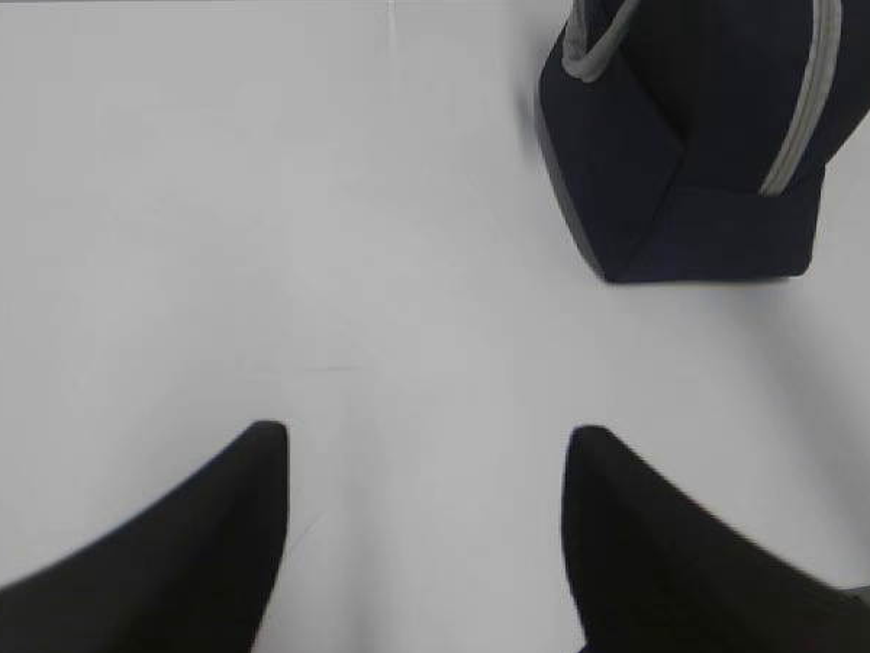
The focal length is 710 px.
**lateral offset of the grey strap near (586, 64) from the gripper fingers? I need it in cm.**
For the grey strap near (586, 64): 10.6 centimetres right.

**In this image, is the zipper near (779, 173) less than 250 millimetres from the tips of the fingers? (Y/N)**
N

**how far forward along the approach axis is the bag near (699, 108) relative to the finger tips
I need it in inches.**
That'd be 12.1 inches.

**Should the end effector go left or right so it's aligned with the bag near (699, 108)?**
Right, I think.

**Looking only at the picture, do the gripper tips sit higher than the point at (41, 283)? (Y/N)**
N.

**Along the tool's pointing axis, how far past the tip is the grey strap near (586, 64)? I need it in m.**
Roughly 0.407 metres ahead of the tips.

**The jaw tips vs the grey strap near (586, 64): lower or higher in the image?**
In the image, the jaw tips appear lower than the grey strap near (586, 64).

